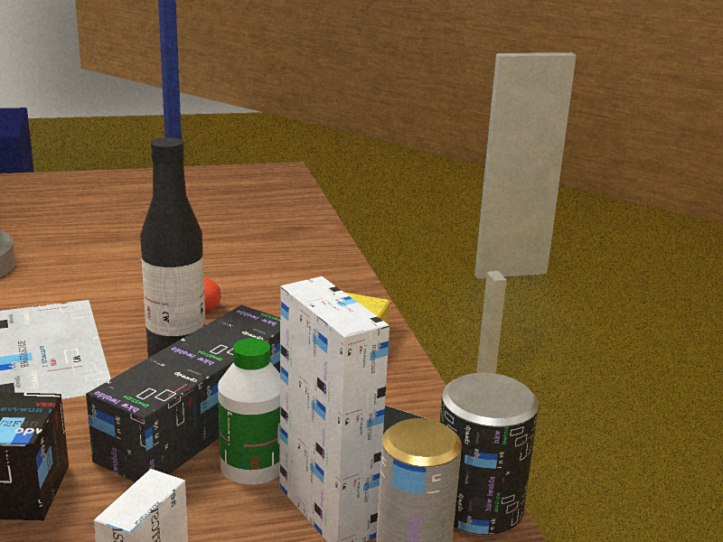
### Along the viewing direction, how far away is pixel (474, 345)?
I'd say 111.9 inches.

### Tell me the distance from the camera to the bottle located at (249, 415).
About 29.6 inches from the camera.

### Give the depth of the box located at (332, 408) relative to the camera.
Maybe 26.3 inches.

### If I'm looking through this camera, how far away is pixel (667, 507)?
Maybe 85.1 inches.

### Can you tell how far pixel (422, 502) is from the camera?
Maybe 23.9 inches.

